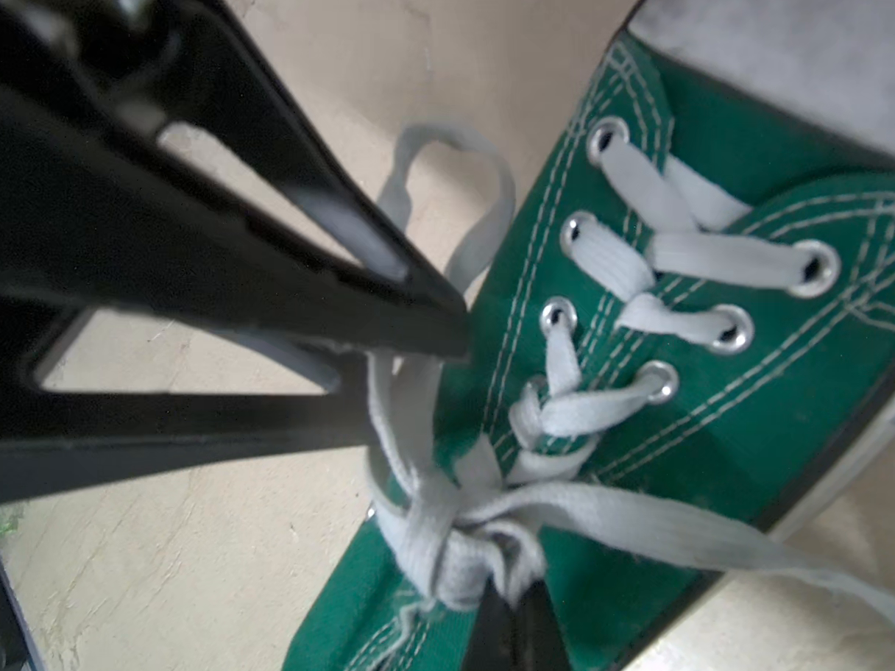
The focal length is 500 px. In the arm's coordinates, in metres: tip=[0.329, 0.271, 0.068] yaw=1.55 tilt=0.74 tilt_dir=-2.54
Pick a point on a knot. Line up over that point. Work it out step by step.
Knot: pixel (466, 549)
Where the gripper would land: (594, 540)
Error right in the image ≈ -0.002 m
Error up in the image ≈ 0.013 m
Image right, in the arm's axes = (cos(yaw), sin(yaw)) = (cos(1.55), sin(1.55)) = (0.021, 1.000)
Image up, in the arm's axes = (-sin(yaw), cos(yaw)) = (-1.000, 0.021)
Move = error right × image right + error up × image up = -0.002 × (0.021, 1.000) + 0.013 × (-1.000, 0.021) = (-0.013, -0.002) m
New position = tip + move = (0.329, 0.271) + (-0.013, -0.002) = (0.316, 0.269) m
Length of the move = √((-0.013)² + (-0.002)²) = 0.013 m
Lined up before the move (within 0.02 m)? 0.013 < 0.02, so yes
